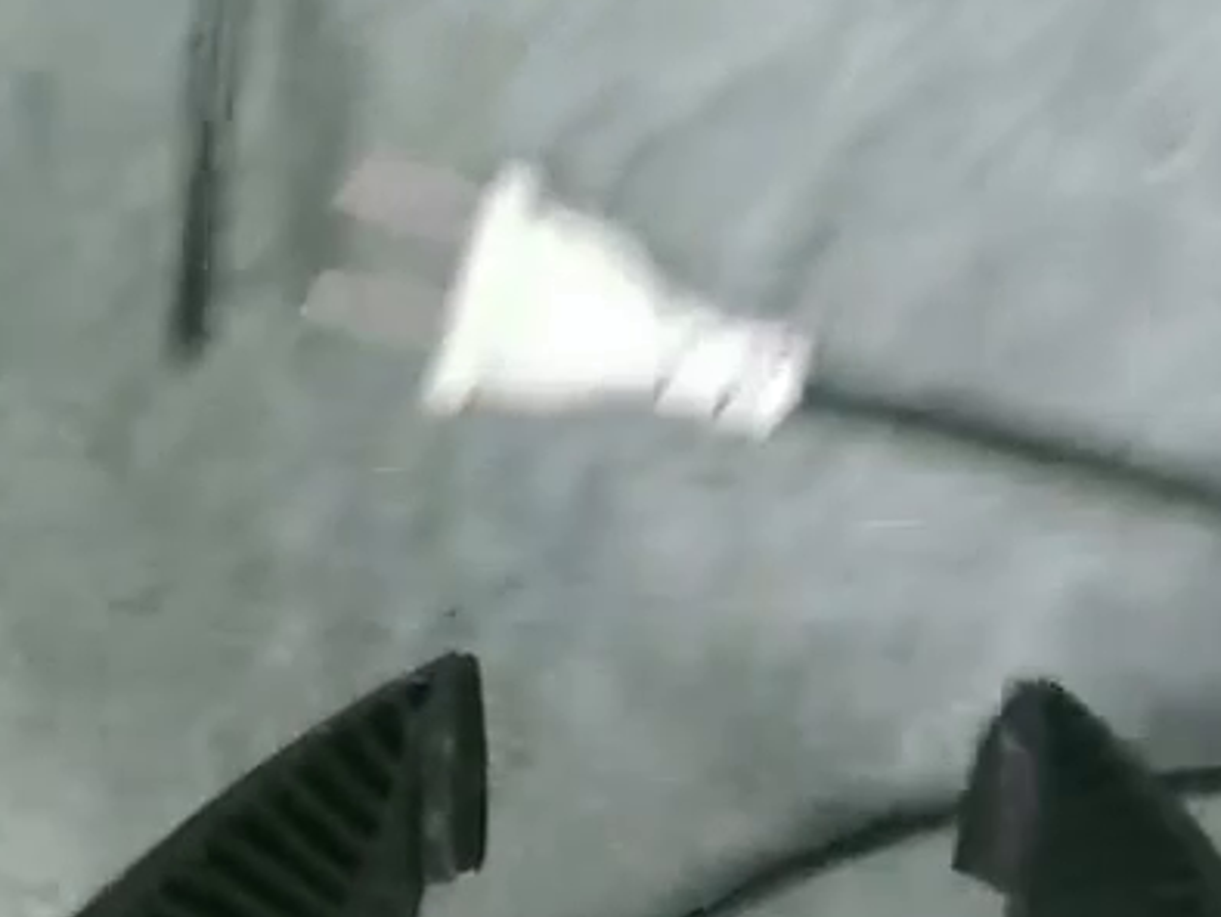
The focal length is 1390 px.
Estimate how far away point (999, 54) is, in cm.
14.9
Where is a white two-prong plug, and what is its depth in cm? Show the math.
Position in the image: (559, 314)
Opposite edges: (553, 412), (567, 208)
Size in the image = sqrt((567 - 553)^2 + (412 - 208)^2) = 204 px
True size ≈ 2.5 cm
Distance from the camera = focal length * true size / size in the image = 1390 * 2.5 / 204 = 17.0 cm
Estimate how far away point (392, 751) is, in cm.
11.6
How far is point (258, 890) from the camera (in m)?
0.098
